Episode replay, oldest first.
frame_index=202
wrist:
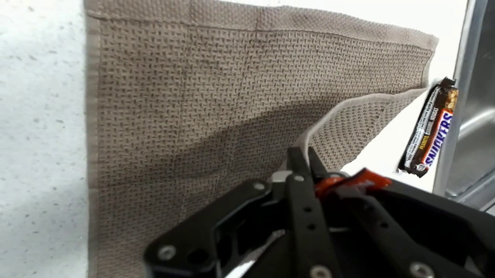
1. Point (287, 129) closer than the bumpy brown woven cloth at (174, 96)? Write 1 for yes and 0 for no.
0
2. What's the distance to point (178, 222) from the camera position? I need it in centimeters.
26.2 centimeters.
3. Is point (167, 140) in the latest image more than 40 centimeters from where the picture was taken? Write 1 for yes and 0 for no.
0
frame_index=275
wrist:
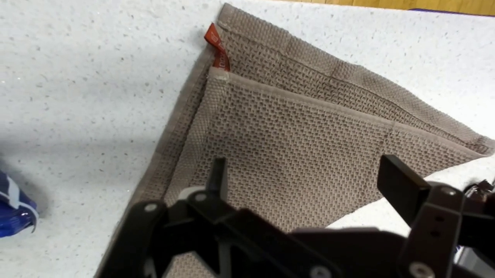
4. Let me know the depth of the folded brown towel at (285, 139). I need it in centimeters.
It's about 27.5 centimeters away.
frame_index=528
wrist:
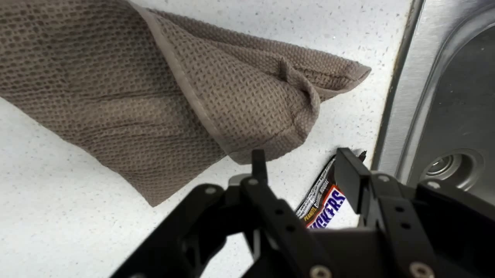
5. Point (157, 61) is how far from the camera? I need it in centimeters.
Close to 20.9 centimeters.
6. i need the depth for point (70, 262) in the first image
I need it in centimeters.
Its depth is about 22.9 centimeters.
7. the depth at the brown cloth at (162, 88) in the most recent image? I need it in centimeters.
Its depth is about 21.9 centimeters.
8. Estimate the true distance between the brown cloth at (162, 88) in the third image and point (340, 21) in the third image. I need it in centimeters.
Around 14.8 centimeters.
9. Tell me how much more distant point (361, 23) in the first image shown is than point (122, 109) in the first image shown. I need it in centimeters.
Roughly 6.4 centimeters.
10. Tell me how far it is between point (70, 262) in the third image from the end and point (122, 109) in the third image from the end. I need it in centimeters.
Just about 13.8 centimeters.
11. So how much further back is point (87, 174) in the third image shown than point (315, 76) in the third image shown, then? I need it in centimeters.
Roughly 3.9 centimeters farther from the camera.
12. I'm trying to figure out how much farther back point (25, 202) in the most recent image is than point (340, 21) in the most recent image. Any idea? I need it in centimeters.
Estimated 7.2 centimeters.
